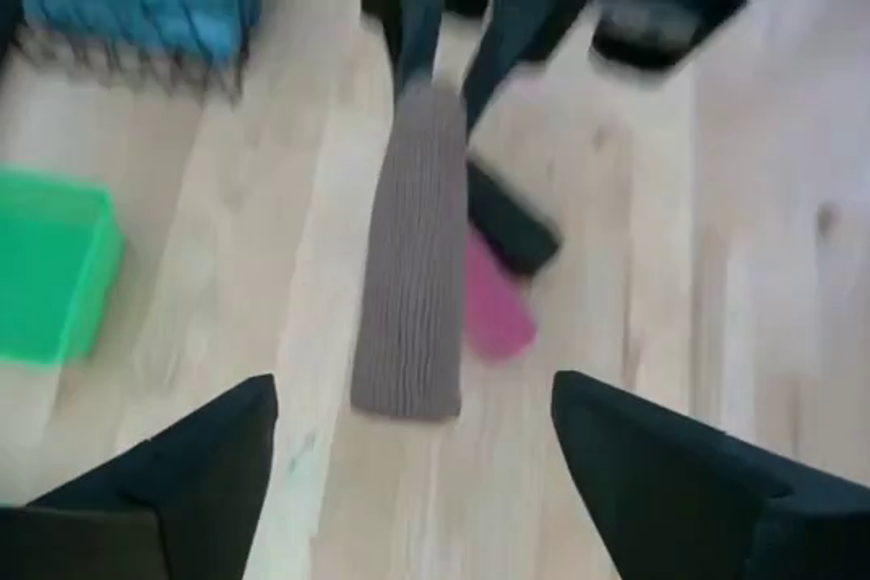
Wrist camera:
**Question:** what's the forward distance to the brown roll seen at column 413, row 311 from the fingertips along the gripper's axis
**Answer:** Looking down the gripper's axis, the fingertips are behind the brown roll by 3.9cm.

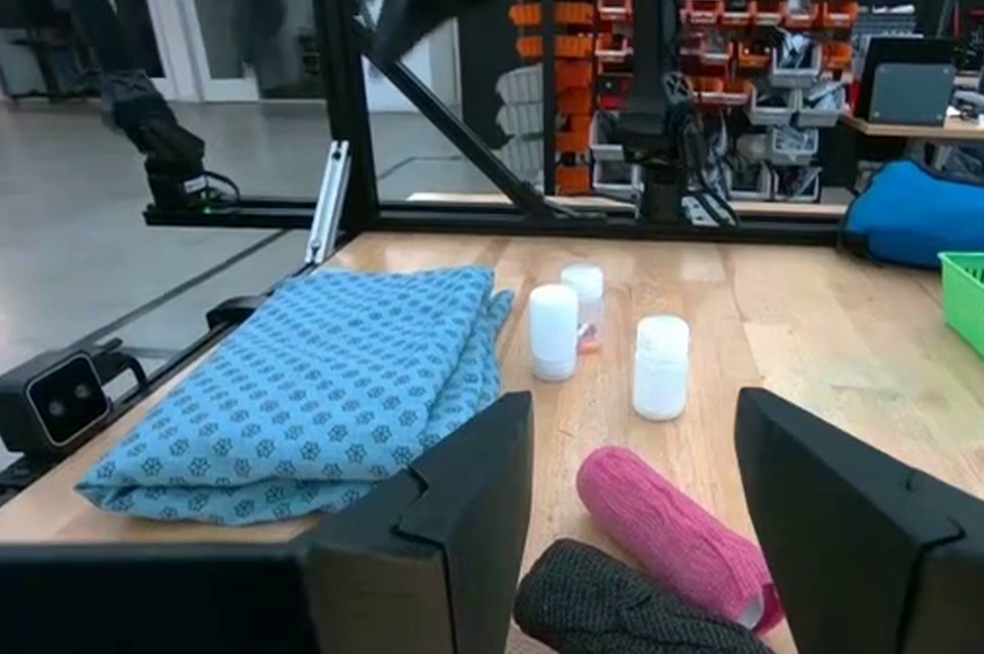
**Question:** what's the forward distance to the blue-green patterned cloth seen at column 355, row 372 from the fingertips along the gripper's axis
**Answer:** Looking down the gripper's axis, the fingertips are behind the blue-green patterned cloth by 22.3cm.

